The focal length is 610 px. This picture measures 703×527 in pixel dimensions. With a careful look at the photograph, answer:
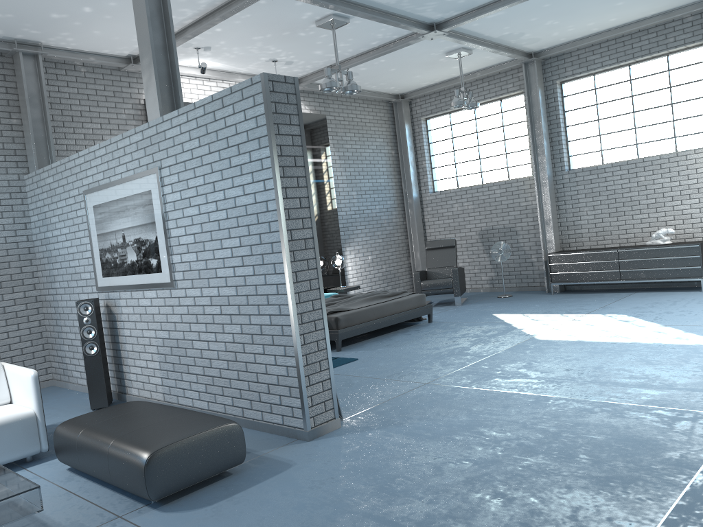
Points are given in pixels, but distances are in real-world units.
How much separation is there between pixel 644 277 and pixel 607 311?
1603 mm

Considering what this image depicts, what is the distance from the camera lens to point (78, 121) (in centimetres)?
764

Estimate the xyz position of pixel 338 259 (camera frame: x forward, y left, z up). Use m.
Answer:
(10.19, 0.22, 0.07)

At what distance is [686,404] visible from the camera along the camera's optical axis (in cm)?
399

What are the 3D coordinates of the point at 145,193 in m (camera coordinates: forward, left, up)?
(5.24, 1.78, 0.61)

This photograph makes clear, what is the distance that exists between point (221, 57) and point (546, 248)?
6035 mm

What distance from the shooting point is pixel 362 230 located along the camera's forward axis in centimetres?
1134

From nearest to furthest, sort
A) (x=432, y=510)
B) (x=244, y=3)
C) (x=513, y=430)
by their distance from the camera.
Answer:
(x=432, y=510) → (x=513, y=430) → (x=244, y=3)

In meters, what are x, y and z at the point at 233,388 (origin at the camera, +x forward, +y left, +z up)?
(4.70, 0.91, -0.96)

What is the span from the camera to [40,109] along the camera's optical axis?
7.11 m

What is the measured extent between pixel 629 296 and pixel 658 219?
136 cm

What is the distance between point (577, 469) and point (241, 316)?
2489 mm

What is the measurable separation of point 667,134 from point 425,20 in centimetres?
423

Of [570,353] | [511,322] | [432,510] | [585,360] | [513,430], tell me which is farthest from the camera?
[511,322]

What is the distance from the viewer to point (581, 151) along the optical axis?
1015cm

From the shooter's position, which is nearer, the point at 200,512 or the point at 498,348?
the point at 200,512

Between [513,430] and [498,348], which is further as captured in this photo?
[498,348]

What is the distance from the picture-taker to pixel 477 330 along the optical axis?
7.58m

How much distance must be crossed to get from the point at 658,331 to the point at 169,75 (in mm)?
5389

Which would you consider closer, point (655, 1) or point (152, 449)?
point (152, 449)

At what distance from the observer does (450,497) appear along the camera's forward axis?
3.05 meters

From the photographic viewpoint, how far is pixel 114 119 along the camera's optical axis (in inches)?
314

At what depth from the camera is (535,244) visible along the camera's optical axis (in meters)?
10.7
